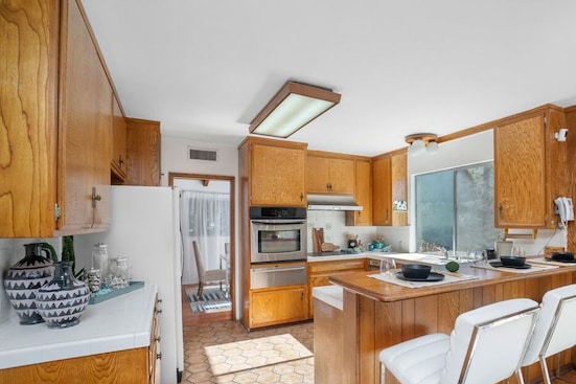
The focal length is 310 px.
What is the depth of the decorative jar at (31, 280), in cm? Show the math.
Opposite edges: (38, 242), (21, 324)
True span ≈ 36.7 cm
Span in the image = √((38 - 21)² + (324 - 242)²) = 84 px
Distance from the camera = focal length × true span / span in the image = 310 × 36.7 / 84 = 135.4 cm
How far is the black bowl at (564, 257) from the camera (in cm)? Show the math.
Opposite edges: (551, 256), (575, 256)
True span ≈ 19.1 cm
Span in the image = 575 - 551 = 24 px
Distance from the camera = focal length × true span / span in the image = 310 × 19.1 / 24 = 246.7 cm
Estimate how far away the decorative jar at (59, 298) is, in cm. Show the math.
Opposite edges: (63, 261), (63, 328)
True span ≈ 28.1 cm
Span in the image = 328 - 261 = 67 px
Distance from the camera = focal length × true span / span in the image = 310 × 28.1 / 67 = 130.0 cm
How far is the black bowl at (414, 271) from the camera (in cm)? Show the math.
Opposite edges: (401, 270), (430, 272)
True span ≈ 16.1 cm
Span in the image = √((430 - 401)² + (272 - 270)²) = 29 px
Distance from the camera = focal length × true span / span in the image = 310 × 16.1 / 29 = 172.1 cm
